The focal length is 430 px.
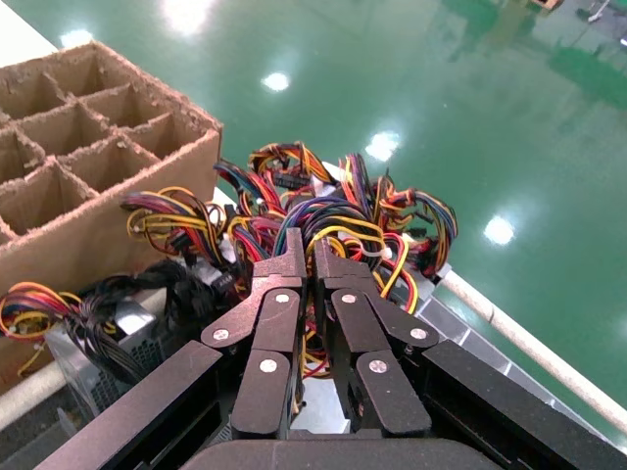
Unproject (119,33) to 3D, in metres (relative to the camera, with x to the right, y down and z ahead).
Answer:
(-1.243, -1.287, 2.633)

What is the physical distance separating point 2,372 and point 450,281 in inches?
23.75

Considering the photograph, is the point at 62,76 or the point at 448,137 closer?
the point at 62,76

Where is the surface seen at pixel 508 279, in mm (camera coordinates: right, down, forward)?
(997, 230, 2271)

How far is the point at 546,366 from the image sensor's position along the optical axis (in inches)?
25.37

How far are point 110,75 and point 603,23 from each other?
698.1 cm

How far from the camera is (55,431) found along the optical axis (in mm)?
431

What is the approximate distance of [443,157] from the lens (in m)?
2.840

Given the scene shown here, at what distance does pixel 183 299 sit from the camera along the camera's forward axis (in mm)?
410

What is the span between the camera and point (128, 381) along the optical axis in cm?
32.7

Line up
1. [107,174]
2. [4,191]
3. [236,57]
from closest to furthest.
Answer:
[4,191]
[107,174]
[236,57]

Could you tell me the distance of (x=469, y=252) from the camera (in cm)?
232.0

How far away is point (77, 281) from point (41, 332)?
0.322 ft

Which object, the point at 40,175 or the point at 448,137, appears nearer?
the point at 40,175

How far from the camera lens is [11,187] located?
0.439 m

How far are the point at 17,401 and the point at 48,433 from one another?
5.7cm

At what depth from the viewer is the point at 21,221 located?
1.543ft

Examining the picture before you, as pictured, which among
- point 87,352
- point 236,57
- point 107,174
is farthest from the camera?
point 236,57

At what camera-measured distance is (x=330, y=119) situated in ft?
9.043

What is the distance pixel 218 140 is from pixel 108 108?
17.4 cm

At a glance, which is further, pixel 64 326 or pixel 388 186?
pixel 388 186

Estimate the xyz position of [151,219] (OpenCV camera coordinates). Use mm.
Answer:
(-167, -16, 428)

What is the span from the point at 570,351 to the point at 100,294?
2.259 metres
